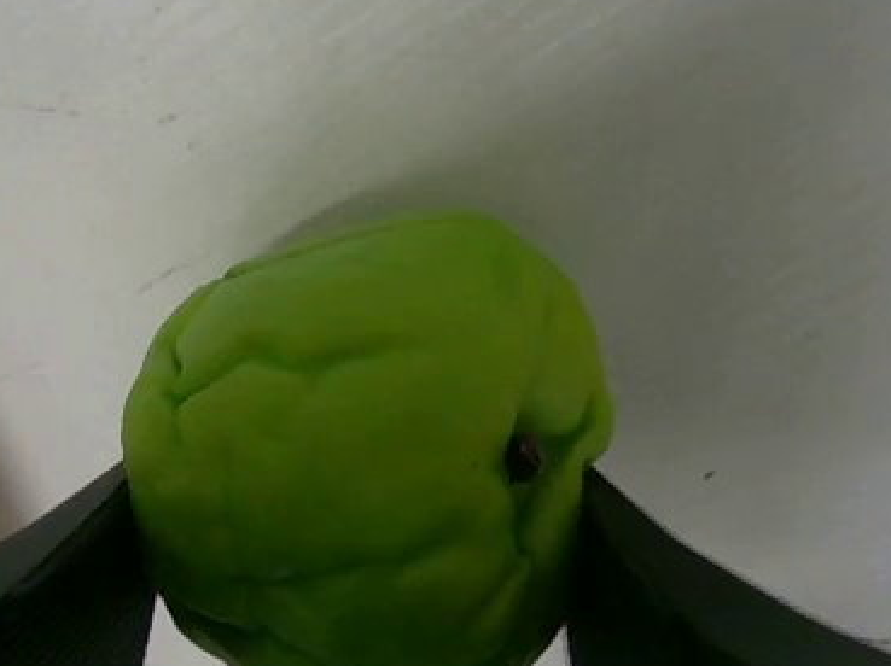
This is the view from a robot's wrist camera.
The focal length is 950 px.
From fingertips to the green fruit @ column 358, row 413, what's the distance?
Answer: 4.2 cm
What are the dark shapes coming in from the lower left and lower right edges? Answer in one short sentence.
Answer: They are the fingers of the gripper.
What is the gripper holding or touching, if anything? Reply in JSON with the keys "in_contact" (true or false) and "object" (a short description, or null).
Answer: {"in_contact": true, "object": "round, wrinkled green object"}
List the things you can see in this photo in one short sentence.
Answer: A wrinkled green lump with a small dark hole, two dark gripper fingers, and a pale, lightly marked surface are in view.
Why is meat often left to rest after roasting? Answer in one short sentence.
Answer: Resting helps the meat keep more of its juices when it is cut.
